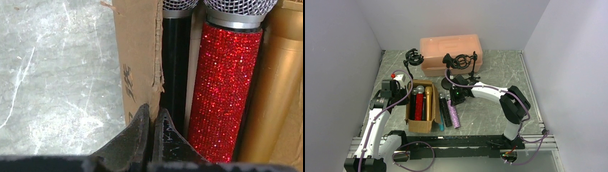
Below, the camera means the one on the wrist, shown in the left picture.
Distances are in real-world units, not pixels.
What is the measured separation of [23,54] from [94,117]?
0.095 metres

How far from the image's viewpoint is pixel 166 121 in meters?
0.114

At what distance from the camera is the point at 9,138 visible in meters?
0.276

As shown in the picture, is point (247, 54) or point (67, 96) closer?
point (247, 54)

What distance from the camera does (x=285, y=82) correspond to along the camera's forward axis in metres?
0.191

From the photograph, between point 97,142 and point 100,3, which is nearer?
point 100,3

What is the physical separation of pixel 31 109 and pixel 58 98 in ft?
0.096

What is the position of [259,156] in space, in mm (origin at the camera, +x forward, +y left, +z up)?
(230, -99, -64)

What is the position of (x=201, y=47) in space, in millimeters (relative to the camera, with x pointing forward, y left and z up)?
(170, -33, 26)

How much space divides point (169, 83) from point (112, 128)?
124mm

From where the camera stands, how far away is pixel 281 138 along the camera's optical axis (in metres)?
0.234

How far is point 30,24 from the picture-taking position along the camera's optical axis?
0.255 m

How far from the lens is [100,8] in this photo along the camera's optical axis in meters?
0.261

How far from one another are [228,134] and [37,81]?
0.193m

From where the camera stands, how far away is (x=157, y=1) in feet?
0.380

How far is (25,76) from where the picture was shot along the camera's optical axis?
26.5cm

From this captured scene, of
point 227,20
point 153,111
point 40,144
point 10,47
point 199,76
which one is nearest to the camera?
point 153,111

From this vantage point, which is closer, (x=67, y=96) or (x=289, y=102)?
(x=289, y=102)

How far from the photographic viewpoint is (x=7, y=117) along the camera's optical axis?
271 millimetres

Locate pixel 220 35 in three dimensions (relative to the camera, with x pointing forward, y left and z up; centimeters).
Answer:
(15.6, -4.2, 3.1)

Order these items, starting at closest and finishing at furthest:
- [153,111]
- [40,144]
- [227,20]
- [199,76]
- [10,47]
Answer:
[153,111] < [227,20] < [199,76] < [10,47] < [40,144]

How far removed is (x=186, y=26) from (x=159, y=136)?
4.02 inches

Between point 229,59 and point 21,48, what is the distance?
20.3cm
